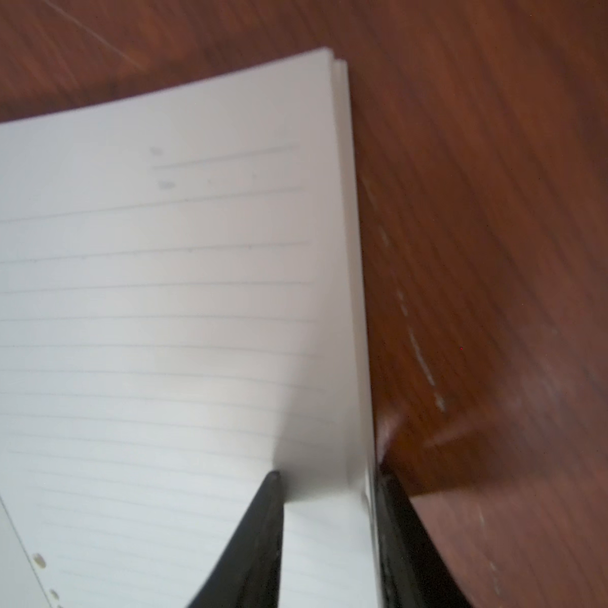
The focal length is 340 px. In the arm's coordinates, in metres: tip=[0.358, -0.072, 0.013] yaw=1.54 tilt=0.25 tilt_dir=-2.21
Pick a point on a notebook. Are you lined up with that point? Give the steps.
Notebook: pixel (121, 248)
Where the gripper would land: (340, 487)
Offset right in the image ≈ -0.058 m
Offset up in the image ≈ 0.062 m
Image right, in the arm's axes = (cos(yaw), sin(yaw)) = (cos(1.54), sin(1.54)) = (0.031, 1.000)
Image up, in the arm's axes = (-sin(yaw), cos(yaw)) = (-1.000, 0.031)
Move = offset right * image right + offset up * image up = -0.058 * (0.031, 1.000) + 0.062 * (-1.000, 0.031) = (-0.064, -0.056) m
Goal = tip + move = (0.358, -0.072) + (-0.064, -0.056) = (0.294, -0.128) m
Distance to move = sqrt((-0.064)^2 + (-0.056)^2) = 0.085 m
Lined up (within 0.02 m)? 0.085 >= 0.02, so no
